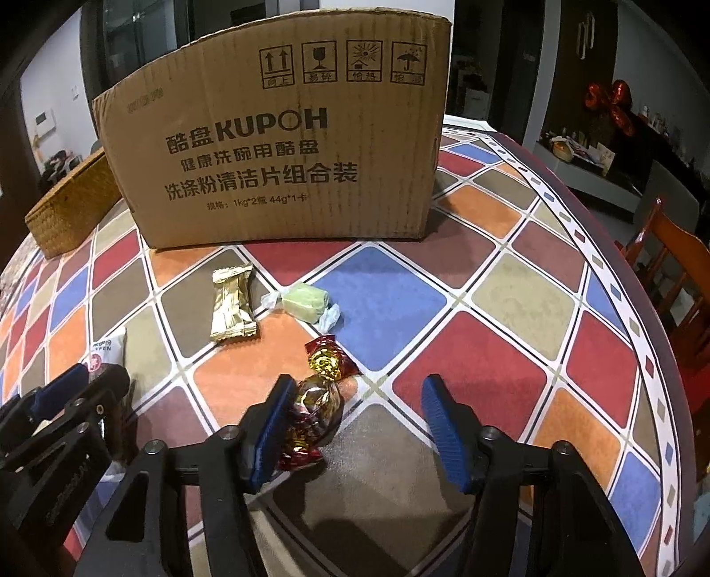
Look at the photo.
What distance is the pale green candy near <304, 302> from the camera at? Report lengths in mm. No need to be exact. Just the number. 144
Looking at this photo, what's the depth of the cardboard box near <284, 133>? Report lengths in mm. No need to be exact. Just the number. 123
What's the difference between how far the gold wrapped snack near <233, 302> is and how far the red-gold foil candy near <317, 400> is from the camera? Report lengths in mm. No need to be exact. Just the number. 42
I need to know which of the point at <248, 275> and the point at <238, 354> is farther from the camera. point at <248, 275>
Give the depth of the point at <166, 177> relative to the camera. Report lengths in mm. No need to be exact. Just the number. 135
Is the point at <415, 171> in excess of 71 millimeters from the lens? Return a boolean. True
